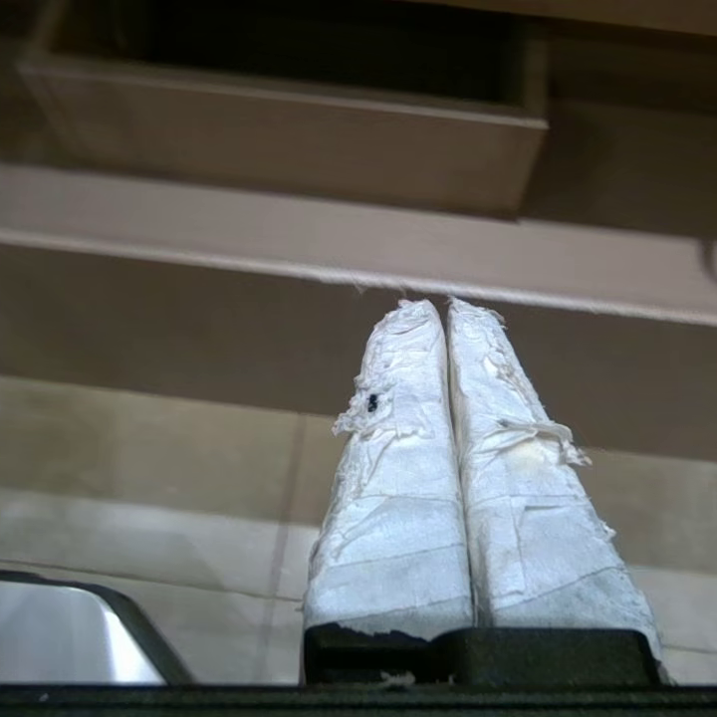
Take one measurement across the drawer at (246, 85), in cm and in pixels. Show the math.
Physical size ≈ 41.9 cm
Edges: (23, 60), (545, 120)
Apparent size = √((545 − 23)² + (120 − 60)²) = 525 px
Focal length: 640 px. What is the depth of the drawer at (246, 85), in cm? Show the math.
Depth = focal length × physical size / apparent size = 640 × 41.9 / 525 = 51.1 cm
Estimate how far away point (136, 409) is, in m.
0.79
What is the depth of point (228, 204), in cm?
60.3
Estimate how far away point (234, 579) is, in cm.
71.8
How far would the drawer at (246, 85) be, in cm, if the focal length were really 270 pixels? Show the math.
Depth = focal length × physical size / apparent size = 270 × 41.9 / 525 = 21.5 cm
